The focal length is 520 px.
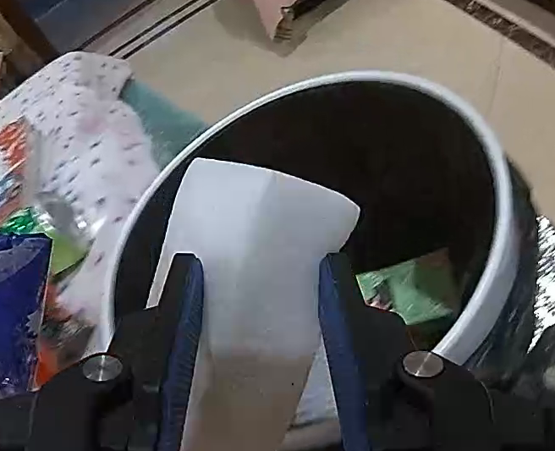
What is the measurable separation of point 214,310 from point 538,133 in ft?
2.807

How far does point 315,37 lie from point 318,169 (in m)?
1.120

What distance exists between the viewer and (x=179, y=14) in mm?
1962

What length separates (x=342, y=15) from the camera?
1.345 metres

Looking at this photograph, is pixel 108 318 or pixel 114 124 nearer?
pixel 108 318

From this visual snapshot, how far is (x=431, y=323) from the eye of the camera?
12.13 inches

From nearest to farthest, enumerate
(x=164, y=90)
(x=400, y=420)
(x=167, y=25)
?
(x=400, y=420)
(x=164, y=90)
(x=167, y=25)

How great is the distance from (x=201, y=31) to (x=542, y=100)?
1.246m

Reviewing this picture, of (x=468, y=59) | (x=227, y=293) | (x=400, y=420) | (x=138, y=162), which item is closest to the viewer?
(x=400, y=420)

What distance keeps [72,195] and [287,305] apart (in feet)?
1.045

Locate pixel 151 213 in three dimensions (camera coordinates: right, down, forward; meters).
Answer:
(-0.071, -0.006, 0.292)

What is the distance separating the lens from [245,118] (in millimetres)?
301

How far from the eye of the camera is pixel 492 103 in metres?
0.904

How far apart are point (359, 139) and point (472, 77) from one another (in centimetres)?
79.6

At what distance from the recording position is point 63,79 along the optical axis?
582 mm

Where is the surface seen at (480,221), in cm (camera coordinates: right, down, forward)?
(9.9, 0.1, 24.0)

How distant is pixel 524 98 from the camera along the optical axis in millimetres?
871

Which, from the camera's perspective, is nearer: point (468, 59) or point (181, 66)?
point (468, 59)

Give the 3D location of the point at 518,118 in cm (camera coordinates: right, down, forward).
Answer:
(43.6, -17.9, 85.5)

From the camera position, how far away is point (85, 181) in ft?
1.298

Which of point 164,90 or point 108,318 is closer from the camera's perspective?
point 108,318

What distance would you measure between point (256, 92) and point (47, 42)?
1.491 m

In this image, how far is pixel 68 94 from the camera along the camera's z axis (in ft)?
1.786
